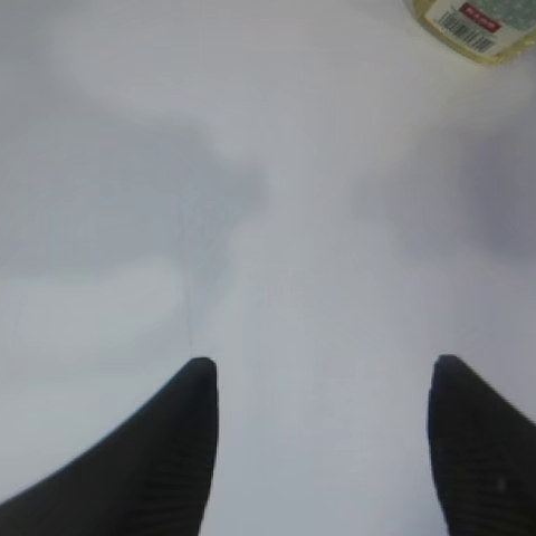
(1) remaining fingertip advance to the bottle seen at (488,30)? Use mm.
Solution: 155 mm
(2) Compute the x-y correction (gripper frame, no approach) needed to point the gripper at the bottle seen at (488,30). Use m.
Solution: Right 0.072 m, up 0.075 m
